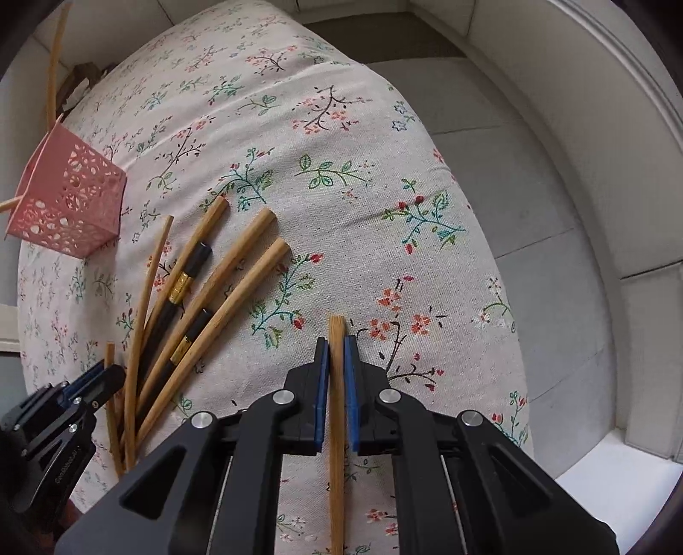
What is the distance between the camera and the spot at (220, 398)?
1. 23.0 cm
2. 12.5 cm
2
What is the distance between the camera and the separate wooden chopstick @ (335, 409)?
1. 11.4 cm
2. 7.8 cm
1
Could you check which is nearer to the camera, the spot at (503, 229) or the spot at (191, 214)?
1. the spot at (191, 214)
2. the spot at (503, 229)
1
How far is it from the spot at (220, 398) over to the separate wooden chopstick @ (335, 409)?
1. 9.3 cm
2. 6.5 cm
2
